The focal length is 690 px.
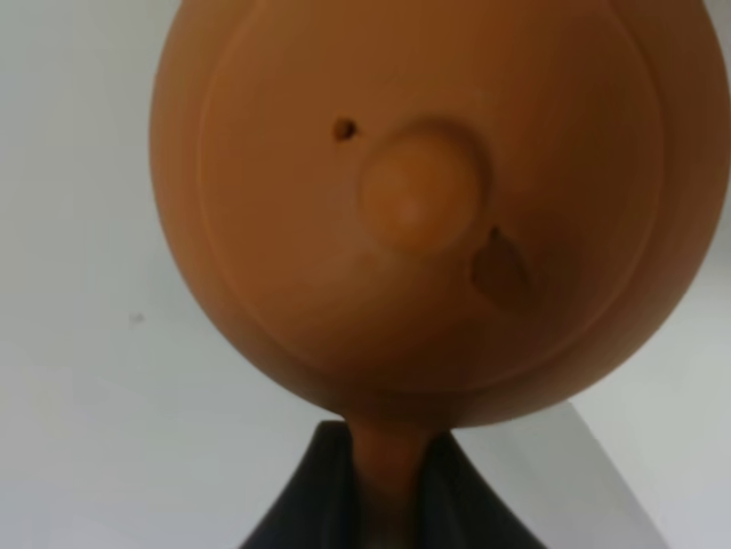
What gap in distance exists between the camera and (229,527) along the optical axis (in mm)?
293

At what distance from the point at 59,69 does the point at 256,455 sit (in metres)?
0.179

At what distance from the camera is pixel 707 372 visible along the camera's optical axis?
0.217m

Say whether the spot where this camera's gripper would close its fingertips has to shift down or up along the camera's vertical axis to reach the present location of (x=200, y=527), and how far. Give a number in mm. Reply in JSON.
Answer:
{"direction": "down", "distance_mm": 74}

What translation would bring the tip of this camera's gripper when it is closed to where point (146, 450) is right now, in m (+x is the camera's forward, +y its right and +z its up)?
(0.163, -0.096, -0.040)

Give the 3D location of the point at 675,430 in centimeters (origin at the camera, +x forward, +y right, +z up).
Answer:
(24.5, 10.7, -5.3)

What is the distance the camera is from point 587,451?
29.8 cm

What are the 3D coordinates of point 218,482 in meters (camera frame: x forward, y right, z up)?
(0.289, -0.063, -0.084)

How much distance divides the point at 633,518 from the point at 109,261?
24.5 centimetres

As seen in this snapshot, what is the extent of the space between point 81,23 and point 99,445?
0.174 meters

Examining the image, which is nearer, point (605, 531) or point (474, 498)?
point (474, 498)

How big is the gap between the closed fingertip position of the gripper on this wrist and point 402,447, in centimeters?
2.4

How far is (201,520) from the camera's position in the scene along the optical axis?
0.958 feet

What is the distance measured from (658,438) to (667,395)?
26mm

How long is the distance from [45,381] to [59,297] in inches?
1.34

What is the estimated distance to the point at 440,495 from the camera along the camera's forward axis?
9.5 cm

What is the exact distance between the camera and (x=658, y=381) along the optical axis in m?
0.236

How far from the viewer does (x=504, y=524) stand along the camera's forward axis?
0.088 metres

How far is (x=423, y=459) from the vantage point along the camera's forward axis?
4.11 inches

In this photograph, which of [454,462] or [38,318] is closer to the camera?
[454,462]

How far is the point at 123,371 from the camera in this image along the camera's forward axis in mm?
282

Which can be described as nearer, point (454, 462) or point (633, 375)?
point (454, 462)

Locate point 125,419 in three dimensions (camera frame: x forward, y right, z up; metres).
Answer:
(0.284, -0.100, -0.057)

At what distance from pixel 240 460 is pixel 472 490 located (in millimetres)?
210

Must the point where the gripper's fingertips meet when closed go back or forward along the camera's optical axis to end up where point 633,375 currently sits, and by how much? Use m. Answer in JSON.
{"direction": "forward", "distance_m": 0.120}
